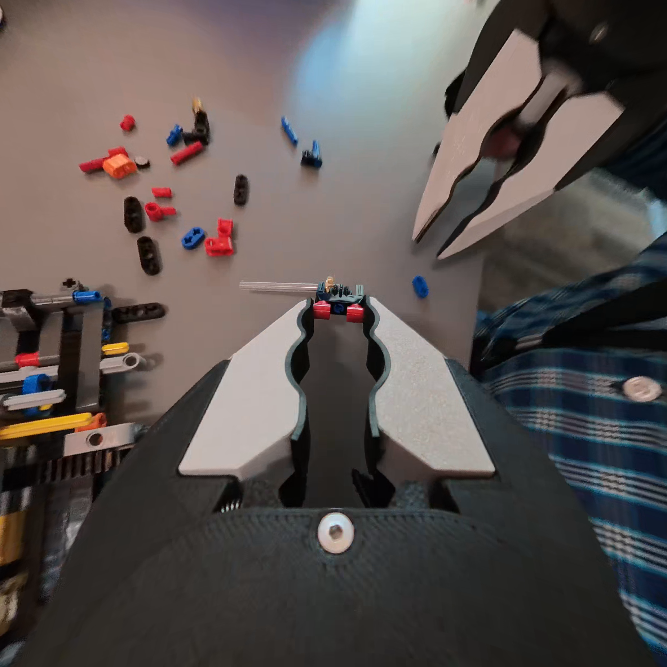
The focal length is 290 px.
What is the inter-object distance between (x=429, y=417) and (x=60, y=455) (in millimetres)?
146

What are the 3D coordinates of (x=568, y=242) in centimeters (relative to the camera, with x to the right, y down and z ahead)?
(118.9, -46.2, 144.3)

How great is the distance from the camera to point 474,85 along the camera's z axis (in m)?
0.145

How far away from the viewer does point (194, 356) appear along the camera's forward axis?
15.2 cm

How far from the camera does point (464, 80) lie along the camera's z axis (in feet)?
0.476

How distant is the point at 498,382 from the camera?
0.571ft

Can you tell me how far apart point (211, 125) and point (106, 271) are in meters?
0.133

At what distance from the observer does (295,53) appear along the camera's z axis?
264mm

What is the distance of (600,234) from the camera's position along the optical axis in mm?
1525

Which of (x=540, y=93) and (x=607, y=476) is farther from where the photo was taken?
(x=540, y=93)

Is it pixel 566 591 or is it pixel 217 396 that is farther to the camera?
pixel 217 396

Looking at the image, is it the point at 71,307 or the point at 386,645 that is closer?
the point at 386,645

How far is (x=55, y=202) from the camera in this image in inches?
6.52

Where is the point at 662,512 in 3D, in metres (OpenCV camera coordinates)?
(0.122, 0.066, 0.106)

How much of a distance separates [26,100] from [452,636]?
12.48 inches

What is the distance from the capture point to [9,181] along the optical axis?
0.539 feet

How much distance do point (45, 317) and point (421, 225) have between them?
0.639 ft

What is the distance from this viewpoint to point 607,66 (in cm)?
13.3

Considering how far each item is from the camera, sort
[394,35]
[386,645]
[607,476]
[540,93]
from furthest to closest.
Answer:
[394,35]
[540,93]
[607,476]
[386,645]

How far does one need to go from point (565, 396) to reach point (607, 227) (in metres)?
2.086

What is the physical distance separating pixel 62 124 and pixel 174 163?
71mm

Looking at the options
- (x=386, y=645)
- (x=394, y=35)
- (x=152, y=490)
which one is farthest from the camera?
(x=394, y=35)

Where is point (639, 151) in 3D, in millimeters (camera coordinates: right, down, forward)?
(226, -135, 210)
